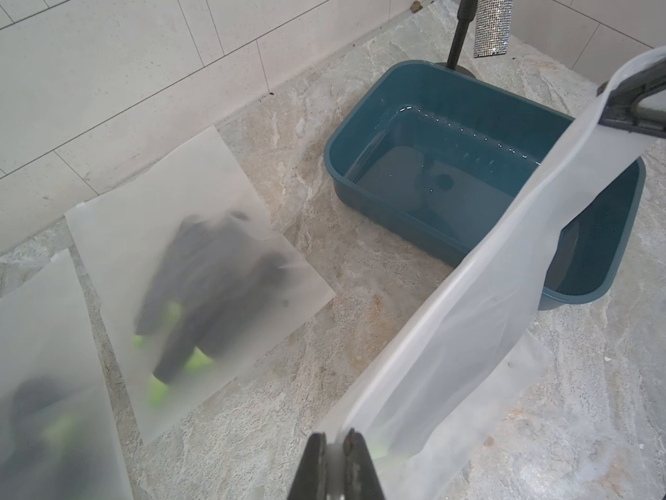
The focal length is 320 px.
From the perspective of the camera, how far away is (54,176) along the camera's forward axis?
0.472 m

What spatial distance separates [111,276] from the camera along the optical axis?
0.402 metres

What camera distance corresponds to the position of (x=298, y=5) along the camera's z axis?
0.522 metres

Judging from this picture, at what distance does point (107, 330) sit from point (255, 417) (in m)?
0.201

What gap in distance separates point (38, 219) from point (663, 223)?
87.0 cm

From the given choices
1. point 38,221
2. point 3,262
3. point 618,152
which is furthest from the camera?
point 38,221

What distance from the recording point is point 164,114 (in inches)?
19.97

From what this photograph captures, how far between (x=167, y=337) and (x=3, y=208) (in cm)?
32.4

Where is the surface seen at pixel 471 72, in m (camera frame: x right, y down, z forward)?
(0.246, -0.292, 0.568)

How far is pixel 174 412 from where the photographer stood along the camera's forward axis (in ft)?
1.088

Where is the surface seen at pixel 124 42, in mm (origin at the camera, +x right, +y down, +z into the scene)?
(-268, -249, 426)

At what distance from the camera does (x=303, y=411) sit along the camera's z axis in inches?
12.99

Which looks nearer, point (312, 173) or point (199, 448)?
point (199, 448)

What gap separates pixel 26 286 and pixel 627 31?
0.944 metres

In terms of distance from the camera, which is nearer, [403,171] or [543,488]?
[543,488]

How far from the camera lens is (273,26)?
521mm

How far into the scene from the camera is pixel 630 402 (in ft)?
1.060

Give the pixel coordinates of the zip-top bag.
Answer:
(462,336)
